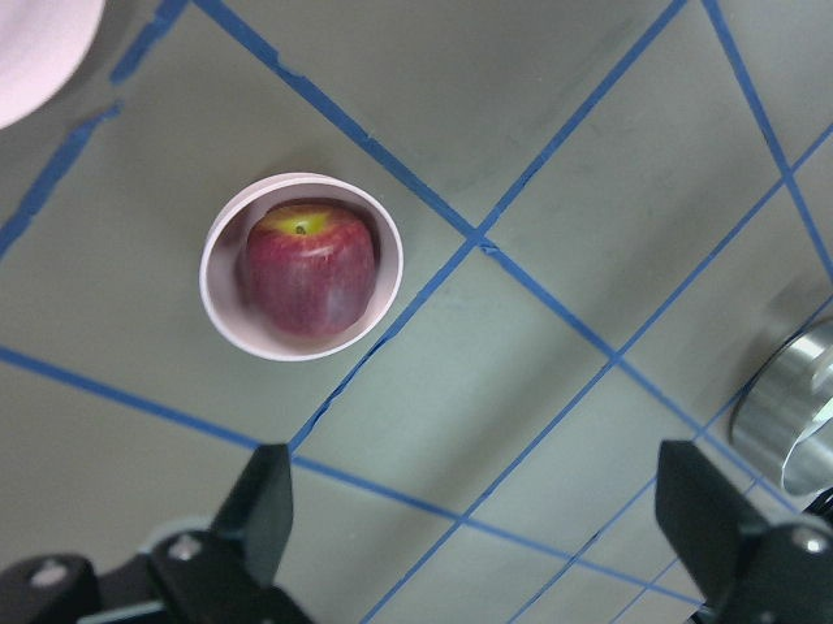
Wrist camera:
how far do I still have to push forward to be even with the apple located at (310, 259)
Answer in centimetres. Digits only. 19.0
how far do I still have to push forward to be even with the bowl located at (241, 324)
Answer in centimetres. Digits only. 21.2
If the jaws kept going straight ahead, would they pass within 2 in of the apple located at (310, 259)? No
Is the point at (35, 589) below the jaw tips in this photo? Yes
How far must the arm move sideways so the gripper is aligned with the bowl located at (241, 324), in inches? left: 5.1
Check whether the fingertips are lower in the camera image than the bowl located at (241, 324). Yes
